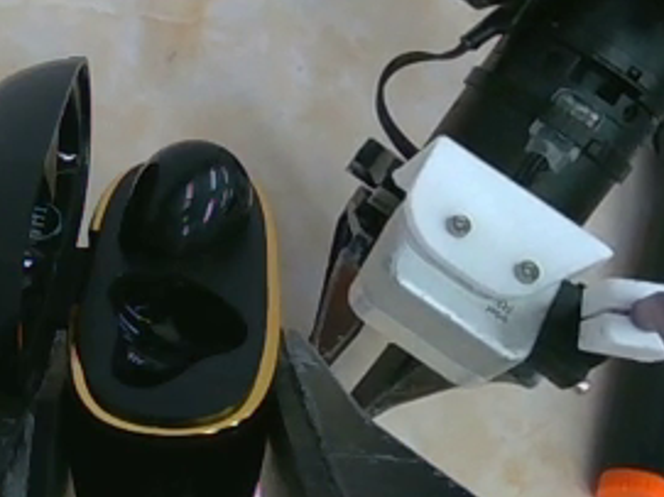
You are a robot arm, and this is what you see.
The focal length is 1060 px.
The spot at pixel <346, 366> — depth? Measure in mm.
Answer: Roughly 381 mm.
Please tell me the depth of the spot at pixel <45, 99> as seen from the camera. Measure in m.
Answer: Roughly 0.120 m.
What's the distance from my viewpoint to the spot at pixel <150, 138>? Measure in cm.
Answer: Roughly 43.6 cm.
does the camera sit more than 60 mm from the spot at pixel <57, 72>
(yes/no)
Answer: Yes.
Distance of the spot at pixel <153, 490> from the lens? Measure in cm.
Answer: Roughly 11.0 cm.
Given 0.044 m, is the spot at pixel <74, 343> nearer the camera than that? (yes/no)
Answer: No.
